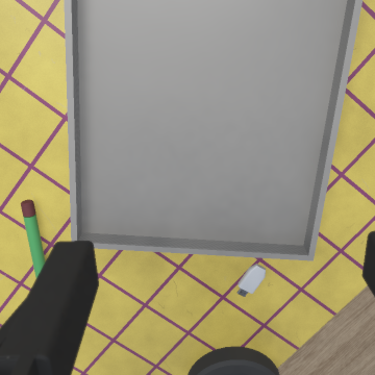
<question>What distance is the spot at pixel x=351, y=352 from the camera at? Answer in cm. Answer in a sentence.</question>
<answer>The depth is 130.8 cm.</answer>
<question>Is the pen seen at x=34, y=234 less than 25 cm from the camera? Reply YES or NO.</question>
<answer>NO</answer>
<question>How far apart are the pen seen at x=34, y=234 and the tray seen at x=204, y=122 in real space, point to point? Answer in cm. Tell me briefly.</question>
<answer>Roughly 16.2 cm in a straight line.</answer>
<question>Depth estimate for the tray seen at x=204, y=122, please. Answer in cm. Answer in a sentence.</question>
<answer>The depth is 33.2 cm.</answer>
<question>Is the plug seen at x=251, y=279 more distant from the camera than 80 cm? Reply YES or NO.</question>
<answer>NO</answer>
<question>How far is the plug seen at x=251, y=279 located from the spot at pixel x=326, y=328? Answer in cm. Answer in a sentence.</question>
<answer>They're about 101.8 cm apart.</answer>
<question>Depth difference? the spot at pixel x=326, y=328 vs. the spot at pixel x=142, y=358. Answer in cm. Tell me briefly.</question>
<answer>Around 86.3 cm, I think.</answer>
